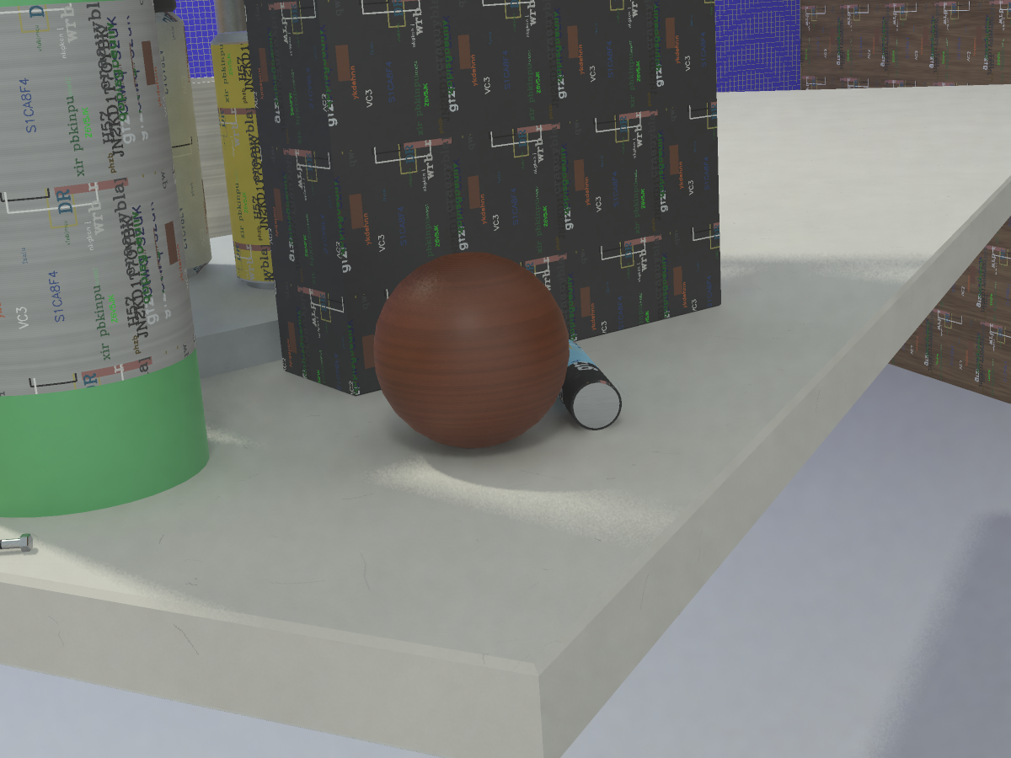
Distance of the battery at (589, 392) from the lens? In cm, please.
48.9 centimetres.
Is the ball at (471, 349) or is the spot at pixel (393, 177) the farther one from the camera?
The spot at pixel (393, 177).
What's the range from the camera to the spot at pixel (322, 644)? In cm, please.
35.0 centimetres.
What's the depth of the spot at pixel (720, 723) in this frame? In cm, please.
197.8 centimetres.
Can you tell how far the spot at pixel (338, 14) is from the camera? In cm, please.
52.0 centimetres.
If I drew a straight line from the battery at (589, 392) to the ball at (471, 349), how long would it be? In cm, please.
6.1 centimetres.
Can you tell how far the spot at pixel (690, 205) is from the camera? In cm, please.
64.6 centimetres.
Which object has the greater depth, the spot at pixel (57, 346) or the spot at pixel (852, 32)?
The spot at pixel (852, 32).
